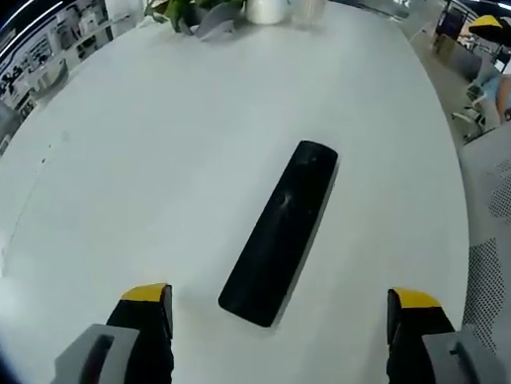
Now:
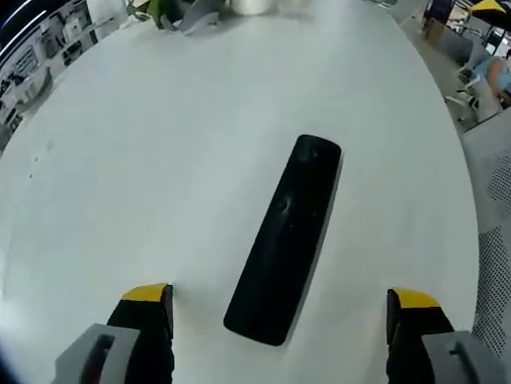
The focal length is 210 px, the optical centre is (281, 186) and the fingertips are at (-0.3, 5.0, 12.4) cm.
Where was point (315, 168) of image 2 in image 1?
[313, 171]
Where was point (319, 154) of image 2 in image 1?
[318, 159]
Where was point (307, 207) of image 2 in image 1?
[304, 205]
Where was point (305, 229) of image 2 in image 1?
[300, 223]
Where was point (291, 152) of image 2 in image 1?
[291, 156]
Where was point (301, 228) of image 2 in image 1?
[296, 221]
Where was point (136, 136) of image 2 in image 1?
[150, 132]
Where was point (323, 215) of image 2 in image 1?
[317, 212]
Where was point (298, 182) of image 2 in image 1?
[296, 182]
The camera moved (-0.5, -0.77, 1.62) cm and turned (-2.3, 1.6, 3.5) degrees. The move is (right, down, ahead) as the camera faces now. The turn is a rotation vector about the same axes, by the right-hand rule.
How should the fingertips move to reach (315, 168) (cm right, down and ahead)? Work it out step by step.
In image 1: (313, 171)
Lens distortion: small
Without the rotation = (313, 171) rotated by (2.3, -1.6, -3.5) degrees = (306, 161)
Disparity in x = 306 - 315 = -9 px, too small to triangulate
Depth by eye ~ 15.2 cm
Right of the camera = (x - centre x) * depth / focal length = (315 - 281) * 15.2 / 210 = 2.5 cm
Down from the camera = (y - centre y) * depth / focal length = (168 - 186) * 15.2 / 210 = -1.3 cm
From the fingertips = (right, down, depth) - fingertips = (2.5, -1.3, 15.2) - (-0.3, 5.0, 12.4) = (2.8, -6.3, 2.8) cm
Is that point where the fingertips would close? no
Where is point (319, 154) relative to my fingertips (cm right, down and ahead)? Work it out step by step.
In image 1: (318, 159)
Lens distortion: small
Without the rotation = (318, 159) rotated by (2.3, -1.6, -3.5) degrees = (310, 148)
Disparity in x = 310 - 319 = -9 px, too small to triangulate
Depth by eye ~ 15.9 cm
Right of the camera = (x - centre x) * depth / focal length = (319 - 281) * 15.9 / 210 = 2.9 cm
Down from the camera = (y - centre y) * depth / focal length = (154 - 186) * 15.9 / 210 = -2.4 cm
From the fingertips = (right, down, depth) - fingertips = (2.9, -2.4, 15.9) - (-0.3, 5.0, 12.4) = (3.2, -7.4, 3.5) cm
Is that point where the fingertips would close? no
